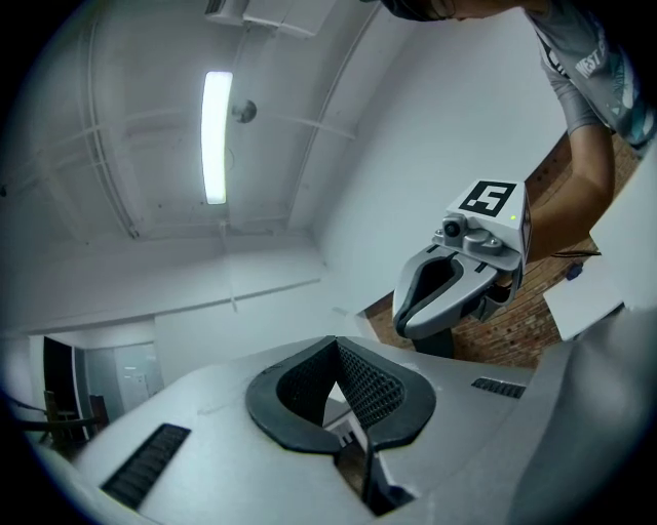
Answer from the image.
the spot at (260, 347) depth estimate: 5.6 feet
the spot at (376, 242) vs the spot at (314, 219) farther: the spot at (314, 219)
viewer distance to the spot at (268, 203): 7.9 feet
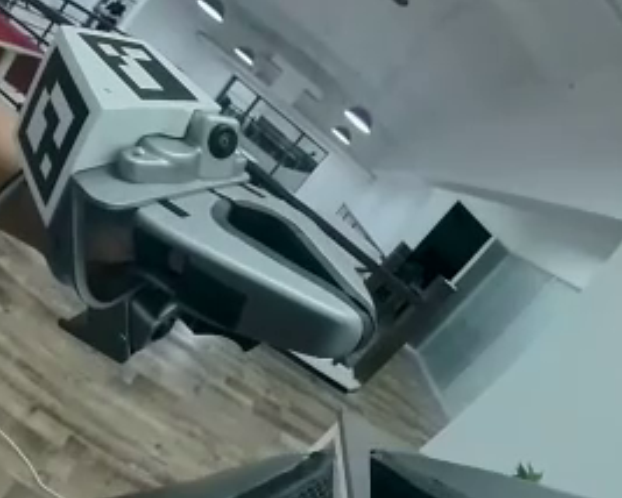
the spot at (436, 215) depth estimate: 18.0 feet
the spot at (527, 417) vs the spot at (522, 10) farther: the spot at (522, 10)
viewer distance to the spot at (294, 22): 20.3 feet
